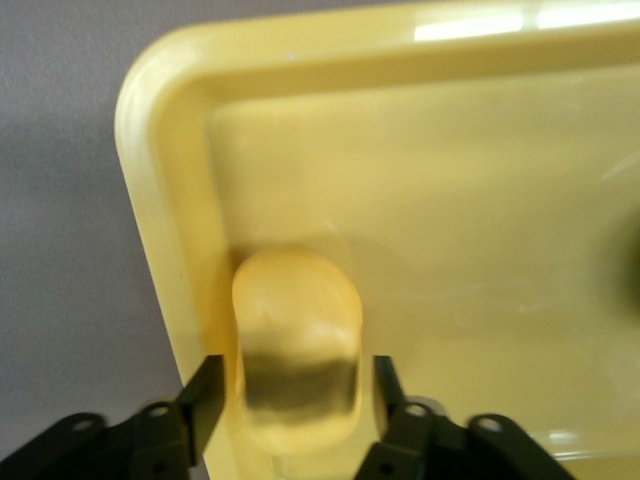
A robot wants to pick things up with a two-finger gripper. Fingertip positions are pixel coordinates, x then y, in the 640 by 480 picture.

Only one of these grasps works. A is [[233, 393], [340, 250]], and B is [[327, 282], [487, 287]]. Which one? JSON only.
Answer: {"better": "A", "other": "finger_hits_object"}

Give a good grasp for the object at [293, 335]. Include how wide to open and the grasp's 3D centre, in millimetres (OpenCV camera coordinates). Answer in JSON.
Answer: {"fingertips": [[226, 336], [382, 333]], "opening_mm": 71, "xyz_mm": [-8, 41, 177]}

